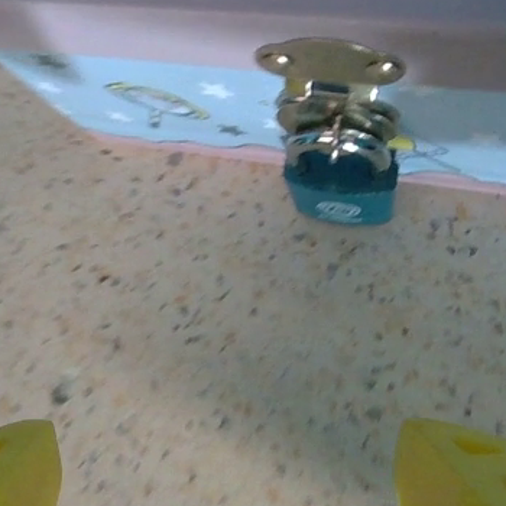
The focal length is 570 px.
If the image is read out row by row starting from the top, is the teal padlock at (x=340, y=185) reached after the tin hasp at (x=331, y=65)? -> yes
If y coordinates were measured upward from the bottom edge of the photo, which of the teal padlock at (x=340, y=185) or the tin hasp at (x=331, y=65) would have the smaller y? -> the teal padlock
